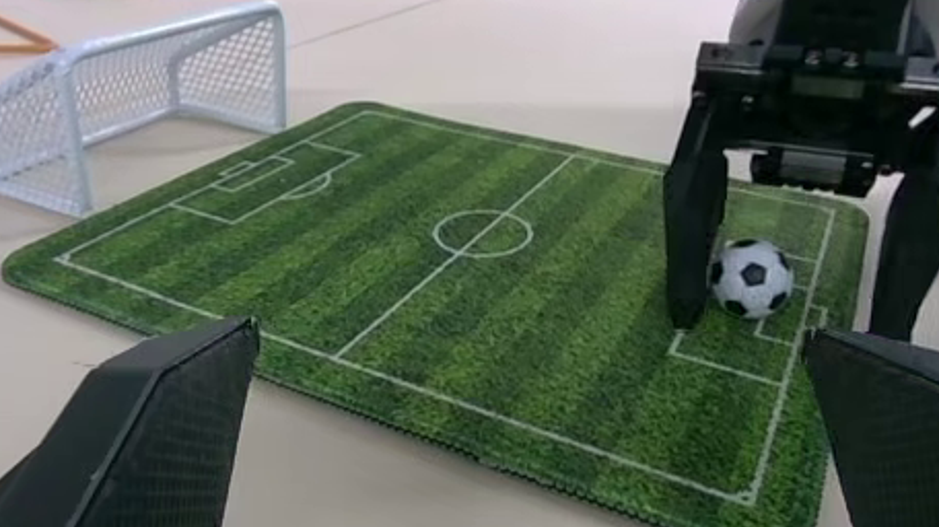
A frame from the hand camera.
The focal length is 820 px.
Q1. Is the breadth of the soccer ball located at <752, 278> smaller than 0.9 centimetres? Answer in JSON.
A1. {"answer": false}

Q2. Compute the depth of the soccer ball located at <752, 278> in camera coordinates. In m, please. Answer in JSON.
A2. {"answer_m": 0.233}

